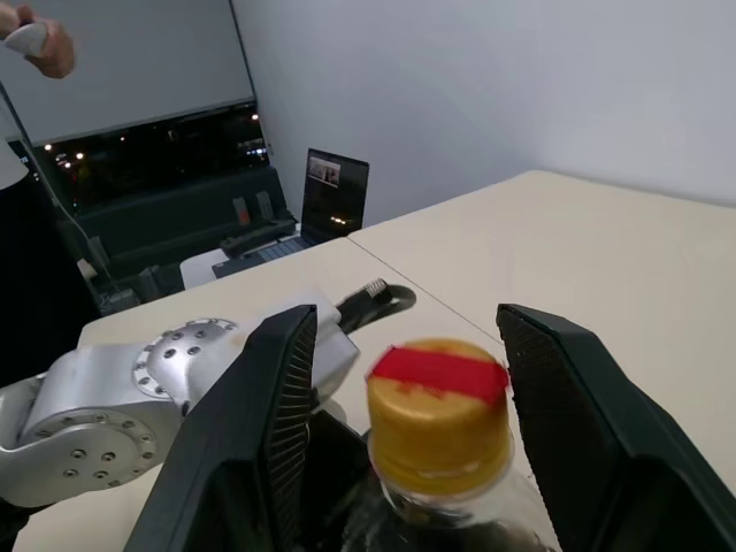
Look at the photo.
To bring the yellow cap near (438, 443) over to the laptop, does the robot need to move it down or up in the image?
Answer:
Up
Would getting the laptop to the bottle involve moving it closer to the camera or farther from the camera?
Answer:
Closer
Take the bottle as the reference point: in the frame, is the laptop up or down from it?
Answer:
Up
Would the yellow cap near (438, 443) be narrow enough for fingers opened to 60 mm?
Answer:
Yes
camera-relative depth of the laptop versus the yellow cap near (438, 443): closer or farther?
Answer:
Farther
